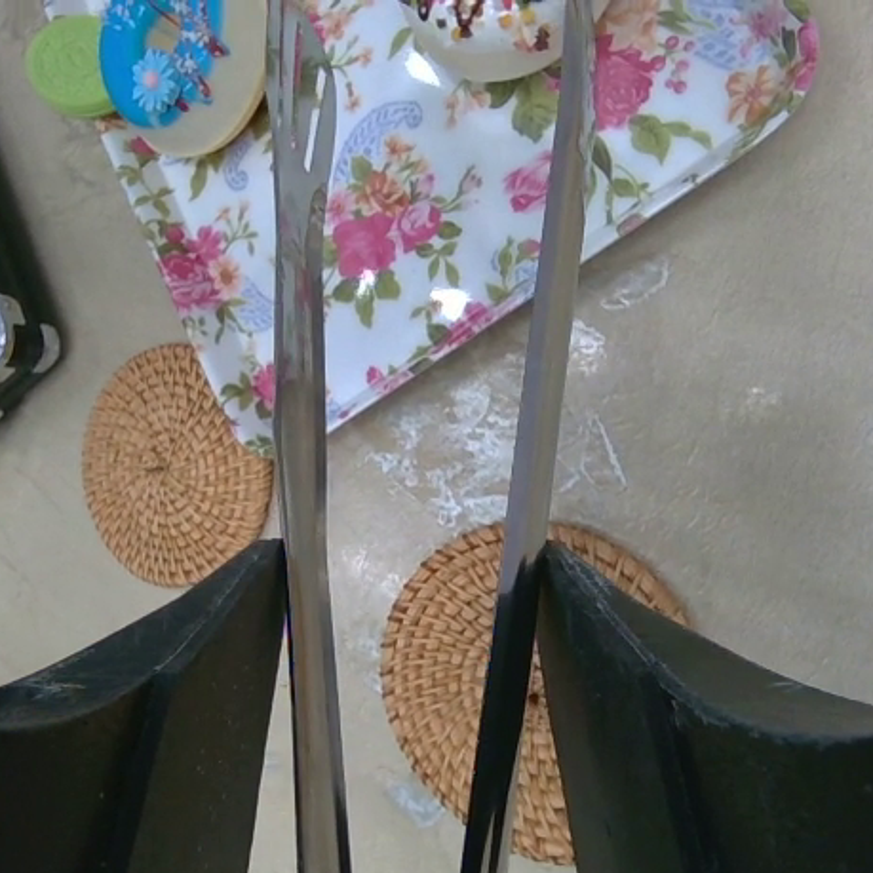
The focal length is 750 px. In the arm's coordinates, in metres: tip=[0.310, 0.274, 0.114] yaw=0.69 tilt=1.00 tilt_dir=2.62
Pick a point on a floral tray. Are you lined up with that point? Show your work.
Floral tray: at (442, 162)
Where the gripper would land if lowered straight down: (558, 535)
Error right in the picture ≈ -0.035 m
Error up in the picture ≈ 0.121 m
Picture right, in the arm's axes = (cos(yaw), sin(yaw)) = (cos(0.69), sin(0.69)) = (0.771, 0.637)
Picture up, in the arm's axes = (-sin(yaw), cos(yaw)) = (-0.637, 0.771)
Move = error right · picture right + error up · picture up = -0.035 · (0.771, 0.637) + 0.121 · (-0.637, 0.771) = (-0.104, 0.071) m
New position = tip + move = (0.310, 0.274) + (-0.104, 0.071) = (0.206, 0.345) m
Distance to move = √((-0.104)² + 0.071²) = 0.126 m
Lined up (within 0.02 m)? 0.126 ≥ 0.02, so no
